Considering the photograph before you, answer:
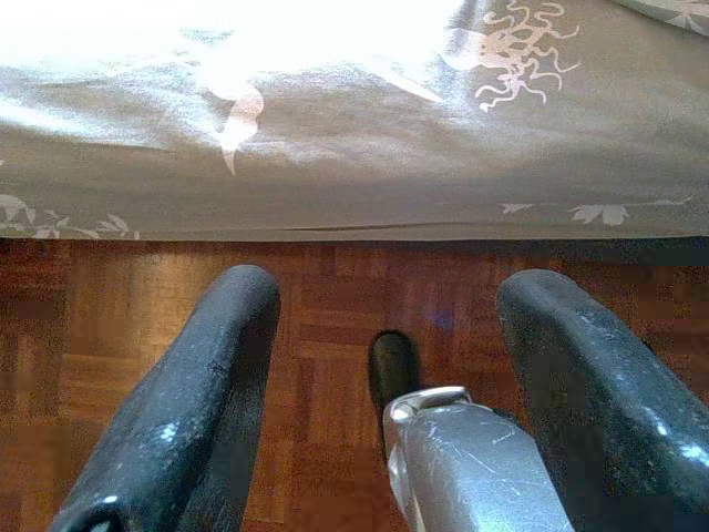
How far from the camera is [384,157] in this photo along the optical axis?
260 millimetres

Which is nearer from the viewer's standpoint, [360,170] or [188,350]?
[188,350]

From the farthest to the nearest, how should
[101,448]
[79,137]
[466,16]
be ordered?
1. [79,137]
2. [466,16]
3. [101,448]

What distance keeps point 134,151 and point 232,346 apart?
0.836ft

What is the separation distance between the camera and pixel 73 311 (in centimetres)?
71.2

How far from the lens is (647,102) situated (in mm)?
230

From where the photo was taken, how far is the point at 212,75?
0.252m

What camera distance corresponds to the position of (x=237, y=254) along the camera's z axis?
2.220 ft

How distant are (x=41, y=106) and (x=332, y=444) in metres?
0.584

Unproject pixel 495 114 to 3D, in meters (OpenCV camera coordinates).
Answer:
(0.075, -0.083, 0.242)

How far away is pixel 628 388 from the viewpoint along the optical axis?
0.060 meters

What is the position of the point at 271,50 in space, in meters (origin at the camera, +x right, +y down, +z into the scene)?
(-0.050, -0.121, 0.246)

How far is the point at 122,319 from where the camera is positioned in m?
0.702

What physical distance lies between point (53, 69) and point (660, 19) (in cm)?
33.3

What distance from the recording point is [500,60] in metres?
0.237

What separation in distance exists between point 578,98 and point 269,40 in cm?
17.3

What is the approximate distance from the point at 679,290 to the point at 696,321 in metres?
0.055

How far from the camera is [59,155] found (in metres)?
0.281

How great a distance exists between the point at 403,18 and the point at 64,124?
214 millimetres

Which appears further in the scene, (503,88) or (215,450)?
(503,88)

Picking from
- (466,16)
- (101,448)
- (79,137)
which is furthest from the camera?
(79,137)

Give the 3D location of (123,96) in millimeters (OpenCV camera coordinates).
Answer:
(-141, -100, 258)

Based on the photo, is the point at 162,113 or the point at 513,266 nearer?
the point at 162,113
